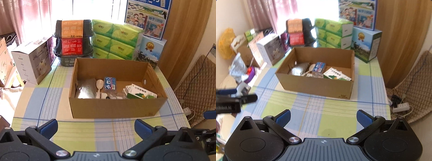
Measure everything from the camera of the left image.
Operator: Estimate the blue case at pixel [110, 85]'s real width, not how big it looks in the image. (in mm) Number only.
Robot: 52
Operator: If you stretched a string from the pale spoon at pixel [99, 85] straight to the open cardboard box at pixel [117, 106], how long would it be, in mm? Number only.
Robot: 178
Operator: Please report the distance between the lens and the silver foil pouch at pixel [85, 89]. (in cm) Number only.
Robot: 45.7
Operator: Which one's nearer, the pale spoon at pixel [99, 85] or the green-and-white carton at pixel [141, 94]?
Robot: green-and-white carton
